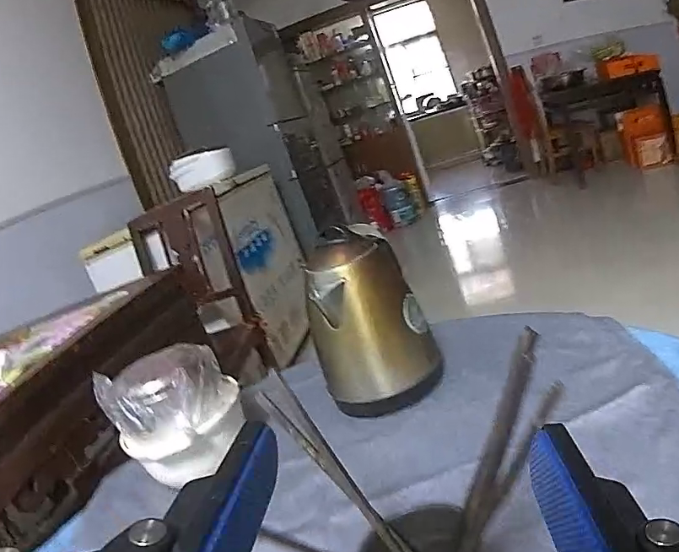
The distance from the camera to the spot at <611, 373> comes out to 0.5 m.
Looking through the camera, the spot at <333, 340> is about 0.6 m away.
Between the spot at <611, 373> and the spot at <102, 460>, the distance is 0.8 m.
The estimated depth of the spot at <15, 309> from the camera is 1.7 m.
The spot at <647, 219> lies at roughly 2.5 m from the camera.
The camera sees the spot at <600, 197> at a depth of 3.2 m.
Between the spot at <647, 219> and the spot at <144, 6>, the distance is 3.4 m.
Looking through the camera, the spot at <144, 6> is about 3.0 m away.
